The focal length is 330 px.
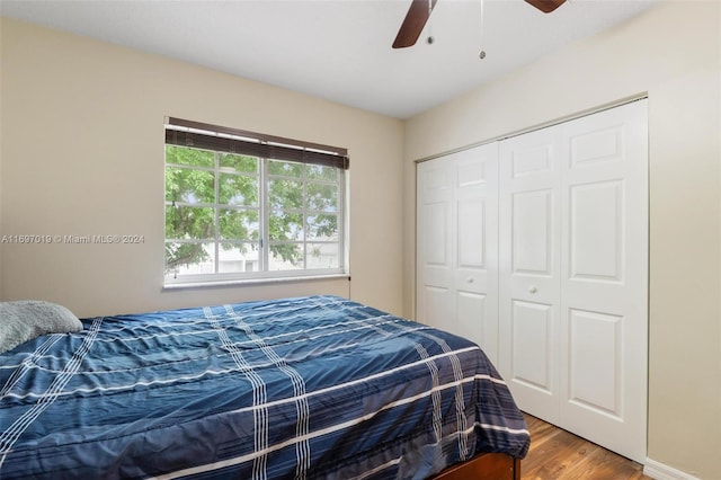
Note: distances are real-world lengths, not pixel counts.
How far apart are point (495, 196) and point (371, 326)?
1.54m

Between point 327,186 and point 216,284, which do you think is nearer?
point 216,284

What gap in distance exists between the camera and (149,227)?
219 cm

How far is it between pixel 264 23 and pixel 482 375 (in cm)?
216

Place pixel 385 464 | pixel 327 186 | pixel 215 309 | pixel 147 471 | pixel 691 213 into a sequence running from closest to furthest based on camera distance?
pixel 147 471 < pixel 385 464 < pixel 691 213 < pixel 215 309 < pixel 327 186

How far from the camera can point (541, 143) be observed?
2.27m

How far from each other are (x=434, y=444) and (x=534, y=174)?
1888 millimetres

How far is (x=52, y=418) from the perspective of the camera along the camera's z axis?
819 mm

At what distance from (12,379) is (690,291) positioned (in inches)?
109

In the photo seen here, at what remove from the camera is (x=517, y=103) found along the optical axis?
7.79ft

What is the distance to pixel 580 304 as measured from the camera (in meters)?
2.05

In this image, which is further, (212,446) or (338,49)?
(338,49)

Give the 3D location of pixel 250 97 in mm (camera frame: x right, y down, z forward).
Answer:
(-849, -1101, 2529)

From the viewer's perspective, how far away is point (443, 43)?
6.76ft

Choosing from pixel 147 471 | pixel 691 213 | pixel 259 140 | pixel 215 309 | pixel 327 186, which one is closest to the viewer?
pixel 147 471

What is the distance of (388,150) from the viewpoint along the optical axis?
3277mm

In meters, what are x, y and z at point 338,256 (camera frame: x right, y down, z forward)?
(-0.21, 0.15, 3.09)

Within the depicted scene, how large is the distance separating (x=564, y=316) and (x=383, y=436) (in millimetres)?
1628

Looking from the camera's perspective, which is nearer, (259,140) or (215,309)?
(215,309)

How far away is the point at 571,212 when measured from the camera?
2096 mm

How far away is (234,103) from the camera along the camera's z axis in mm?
2467

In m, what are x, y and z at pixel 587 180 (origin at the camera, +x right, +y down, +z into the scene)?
(1.40, -0.36, 2.02)

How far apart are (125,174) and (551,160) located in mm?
2805
